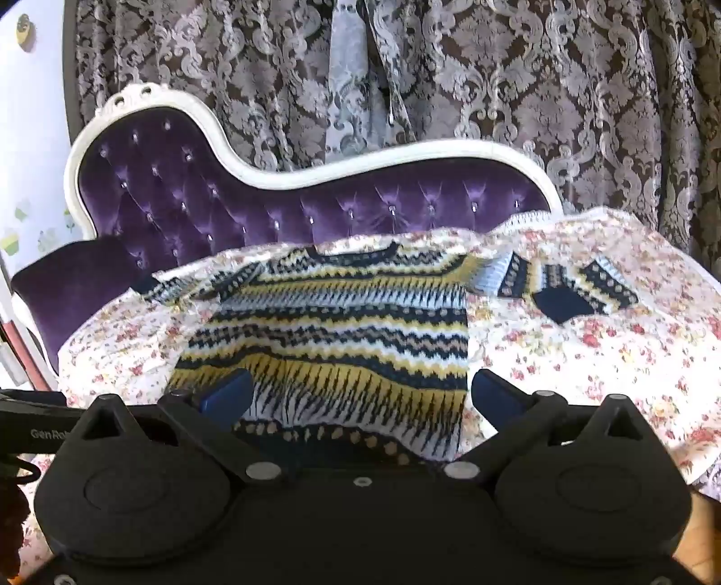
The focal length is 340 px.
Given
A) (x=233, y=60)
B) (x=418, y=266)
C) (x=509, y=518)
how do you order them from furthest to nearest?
(x=233, y=60)
(x=418, y=266)
(x=509, y=518)

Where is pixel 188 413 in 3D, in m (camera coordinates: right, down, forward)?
(-0.046, 0.030, 0.074)

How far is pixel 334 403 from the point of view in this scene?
0.288 meters

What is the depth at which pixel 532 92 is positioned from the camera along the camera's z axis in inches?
21.65

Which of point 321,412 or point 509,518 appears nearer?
point 509,518

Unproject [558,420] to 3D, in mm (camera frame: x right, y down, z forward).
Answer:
(51, 33, 74)

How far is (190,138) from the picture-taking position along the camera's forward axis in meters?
0.703

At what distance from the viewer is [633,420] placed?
0.062m

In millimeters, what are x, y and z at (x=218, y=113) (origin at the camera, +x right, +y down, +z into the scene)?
(-388, -483, 732)

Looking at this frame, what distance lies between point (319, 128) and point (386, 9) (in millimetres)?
322

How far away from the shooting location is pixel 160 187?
0.705 m

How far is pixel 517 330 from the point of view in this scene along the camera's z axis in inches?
14.37

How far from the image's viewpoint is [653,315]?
12.96 inches

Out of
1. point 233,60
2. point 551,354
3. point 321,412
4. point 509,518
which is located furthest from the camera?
point 233,60

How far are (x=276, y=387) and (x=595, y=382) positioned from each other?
1.079 ft

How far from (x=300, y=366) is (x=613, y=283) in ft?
1.395

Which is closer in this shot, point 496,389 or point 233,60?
point 496,389

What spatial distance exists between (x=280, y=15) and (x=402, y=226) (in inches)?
22.52

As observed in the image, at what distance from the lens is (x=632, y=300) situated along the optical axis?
341mm

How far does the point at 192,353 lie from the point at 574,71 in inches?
33.62

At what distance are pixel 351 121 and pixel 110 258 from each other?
0.664m

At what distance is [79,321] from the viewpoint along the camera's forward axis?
1.758 feet

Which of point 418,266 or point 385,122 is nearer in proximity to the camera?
point 418,266
